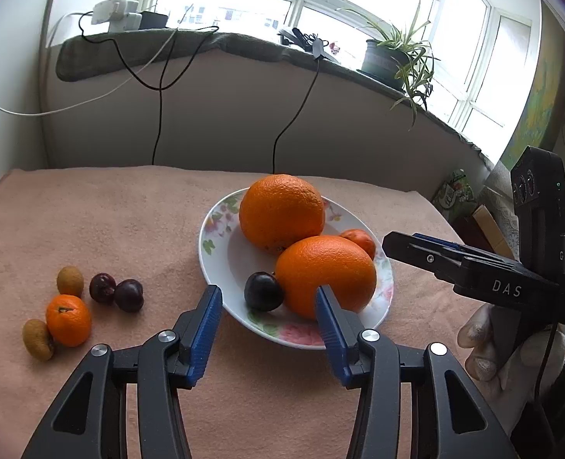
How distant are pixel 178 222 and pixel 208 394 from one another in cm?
16.3

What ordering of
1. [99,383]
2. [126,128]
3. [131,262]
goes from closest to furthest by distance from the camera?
[99,383]
[131,262]
[126,128]

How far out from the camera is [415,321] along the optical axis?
209mm

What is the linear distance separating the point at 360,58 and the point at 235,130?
112.1cm

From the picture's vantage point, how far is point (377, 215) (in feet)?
1.13

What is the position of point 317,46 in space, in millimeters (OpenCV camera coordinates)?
(74, -355, 356)

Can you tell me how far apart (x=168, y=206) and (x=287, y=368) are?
0.642 ft

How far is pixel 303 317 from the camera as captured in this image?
164 mm

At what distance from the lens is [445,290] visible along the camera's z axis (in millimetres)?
259

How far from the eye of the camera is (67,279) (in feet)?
0.39

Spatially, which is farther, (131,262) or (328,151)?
(328,151)

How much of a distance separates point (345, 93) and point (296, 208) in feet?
1.25

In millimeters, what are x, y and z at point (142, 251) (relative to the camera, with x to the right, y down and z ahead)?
(-125, 20, 184)

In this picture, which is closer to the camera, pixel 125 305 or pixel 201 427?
pixel 201 427

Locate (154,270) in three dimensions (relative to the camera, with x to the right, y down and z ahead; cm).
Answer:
(-10.5, 3.4, 17.3)

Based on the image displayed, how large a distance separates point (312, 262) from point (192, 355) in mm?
101

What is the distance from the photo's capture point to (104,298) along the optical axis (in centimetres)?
13.1

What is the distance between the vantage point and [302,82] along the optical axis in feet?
1.25

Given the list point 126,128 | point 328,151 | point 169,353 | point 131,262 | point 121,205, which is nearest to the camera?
point 169,353

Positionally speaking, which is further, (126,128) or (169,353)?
(126,128)

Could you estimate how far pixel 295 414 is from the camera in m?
0.12

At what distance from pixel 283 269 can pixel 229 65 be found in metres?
0.35

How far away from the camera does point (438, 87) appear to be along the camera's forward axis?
1267 mm
